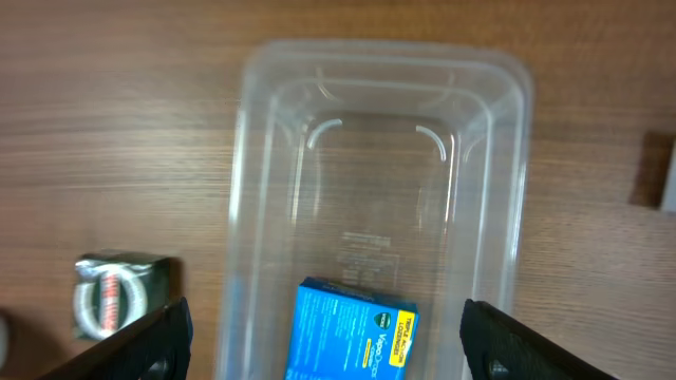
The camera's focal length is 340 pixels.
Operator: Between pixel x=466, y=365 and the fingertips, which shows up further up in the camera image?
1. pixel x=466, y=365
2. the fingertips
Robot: 2
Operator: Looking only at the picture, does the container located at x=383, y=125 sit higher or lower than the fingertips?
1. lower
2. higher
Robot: 2
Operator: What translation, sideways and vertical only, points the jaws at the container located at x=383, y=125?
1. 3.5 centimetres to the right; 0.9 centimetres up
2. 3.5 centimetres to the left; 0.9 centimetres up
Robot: 1
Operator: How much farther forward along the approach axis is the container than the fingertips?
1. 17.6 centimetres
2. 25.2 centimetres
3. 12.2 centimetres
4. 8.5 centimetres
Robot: 1
